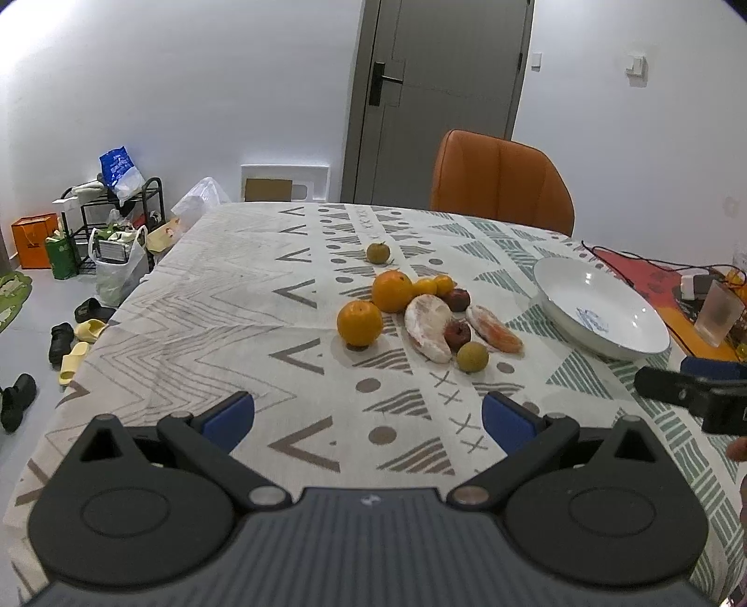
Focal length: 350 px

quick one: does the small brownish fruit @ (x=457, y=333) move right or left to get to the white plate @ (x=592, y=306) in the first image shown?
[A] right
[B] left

A

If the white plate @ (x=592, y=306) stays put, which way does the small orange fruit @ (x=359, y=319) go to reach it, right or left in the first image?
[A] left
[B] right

B

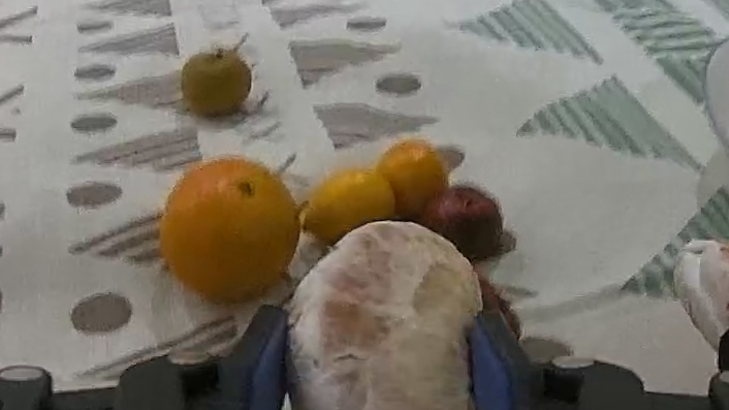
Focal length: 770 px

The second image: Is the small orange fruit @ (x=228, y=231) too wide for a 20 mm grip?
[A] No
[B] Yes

B

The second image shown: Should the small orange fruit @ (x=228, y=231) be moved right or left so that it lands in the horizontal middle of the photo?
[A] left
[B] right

B

